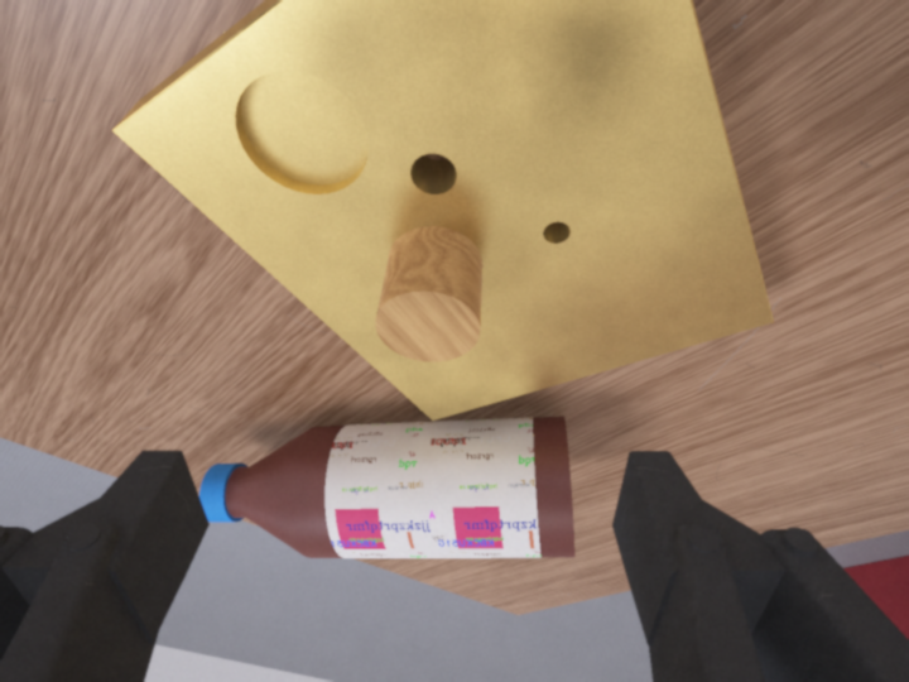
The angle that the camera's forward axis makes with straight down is 49°.
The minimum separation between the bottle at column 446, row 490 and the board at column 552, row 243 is 0.9 centimetres.
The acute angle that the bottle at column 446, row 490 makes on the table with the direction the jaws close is 9°.
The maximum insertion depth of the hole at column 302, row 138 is 0.5 centimetres.
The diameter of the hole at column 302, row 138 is 3.6 centimetres.
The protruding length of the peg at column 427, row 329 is 2.9 centimetres.
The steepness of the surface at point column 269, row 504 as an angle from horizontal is 55°.
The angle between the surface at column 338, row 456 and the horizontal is 89°.
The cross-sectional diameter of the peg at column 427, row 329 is 3.1 centimetres.
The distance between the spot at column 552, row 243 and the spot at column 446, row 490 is 12.3 centimetres.
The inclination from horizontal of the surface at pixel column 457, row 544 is 13°.
